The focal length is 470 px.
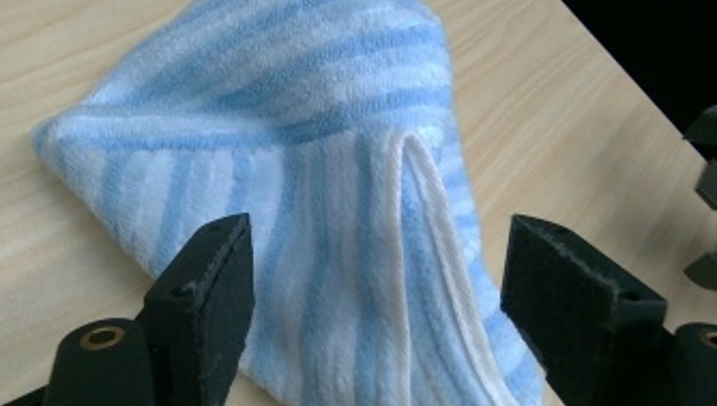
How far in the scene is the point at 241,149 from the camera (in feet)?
0.510

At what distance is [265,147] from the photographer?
15.8 cm

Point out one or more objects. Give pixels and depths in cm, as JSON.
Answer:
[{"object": "striped towel", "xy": [335, 177], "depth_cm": 14.0}]

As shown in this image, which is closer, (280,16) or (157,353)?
(157,353)

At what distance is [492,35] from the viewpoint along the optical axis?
32.3cm

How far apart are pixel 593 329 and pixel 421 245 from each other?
0.061 meters

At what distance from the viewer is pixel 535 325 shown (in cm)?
9.2

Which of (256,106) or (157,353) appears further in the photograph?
(256,106)

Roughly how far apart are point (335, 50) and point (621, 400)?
0.115 meters

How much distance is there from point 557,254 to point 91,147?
131 mm

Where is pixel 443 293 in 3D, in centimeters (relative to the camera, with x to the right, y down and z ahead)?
(2.4, 2.5, 13.1)

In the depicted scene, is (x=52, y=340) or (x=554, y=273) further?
(x=52, y=340)

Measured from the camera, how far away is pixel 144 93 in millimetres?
167

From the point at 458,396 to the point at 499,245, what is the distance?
117mm

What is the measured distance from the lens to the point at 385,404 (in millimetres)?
140

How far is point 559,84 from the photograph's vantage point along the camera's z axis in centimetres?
32.6

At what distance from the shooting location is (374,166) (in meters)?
0.131

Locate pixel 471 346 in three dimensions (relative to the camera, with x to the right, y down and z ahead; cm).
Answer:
(3.2, 4.1, 13.3)
